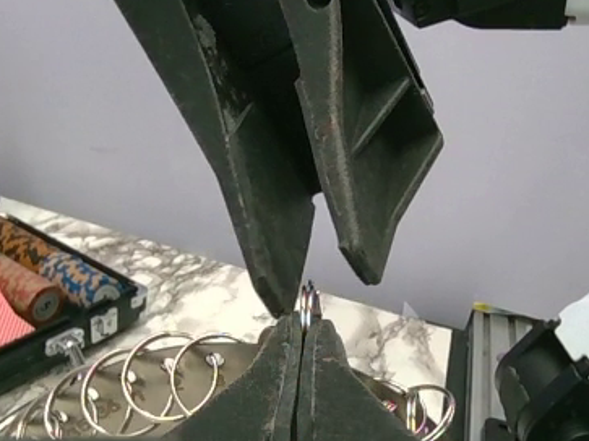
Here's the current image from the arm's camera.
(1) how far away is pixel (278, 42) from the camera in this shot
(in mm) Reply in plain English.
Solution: Measured from the camera, pixel (278, 42) is 204 millimeters away.
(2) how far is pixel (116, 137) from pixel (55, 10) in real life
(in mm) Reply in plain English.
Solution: A string stretched from pixel (55, 10) to pixel (116, 137) would measure 152 millimeters.
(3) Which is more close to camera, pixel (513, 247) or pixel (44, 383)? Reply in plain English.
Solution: Of the two, pixel (513, 247) and pixel (44, 383), the one nearest the camera is pixel (44, 383).
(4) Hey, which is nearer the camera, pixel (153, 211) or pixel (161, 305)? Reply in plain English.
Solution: Weighing pixel (153, 211) against pixel (161, 305) for camera distance, the nearer is pixel (161, 305).
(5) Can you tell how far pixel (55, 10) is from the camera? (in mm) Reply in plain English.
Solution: In this image, the depth of pixel (55, 10) is roughly 744 millimeters.
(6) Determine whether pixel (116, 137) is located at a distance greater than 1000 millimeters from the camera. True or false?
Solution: false
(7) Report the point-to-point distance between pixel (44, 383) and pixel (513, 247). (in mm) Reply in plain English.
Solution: The vector from pixel (44, 383) to pixel (513, 247) has a length of 492 millimeters.
